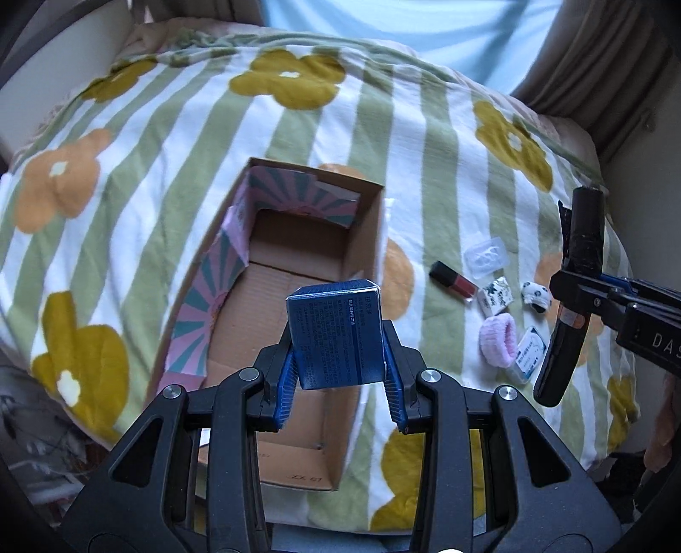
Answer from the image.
[request] What's the z-distance of the surface at column 388, row 91 from the camera, in mm? Tell me briefly.
[reply] Close to 526 mm.
[request] Depth estimate for the cardboard box seen at column 366, row 230, please. Give it in mm. Tell me briefly.
[reply] The depth is 307 mm.
[request] Checking: how far is the cardboard box seen at column 366, row 230 from the blue carton seen at column 336, row 336, in mm? Tell me briefly.
[reply] ~225 mm
[request] What's the z-distance of the blue carton seen at column 336, row 336 from the camera, in mm? Tell me briefly.
[reply] 95 mm.
[request] Please report the distance between the lens and the surface at column 287, row 211. Give it in mm. Tell me briefly.
[reply] The surface at column 287, row 211 sits about 370 mm away.
[request] Estimate how far from the lens the surface at column 310, row 83 is. Give it in mm. Tell me briefly.
[reply] The surface at column 310, row 83 sits about 483 mm away.
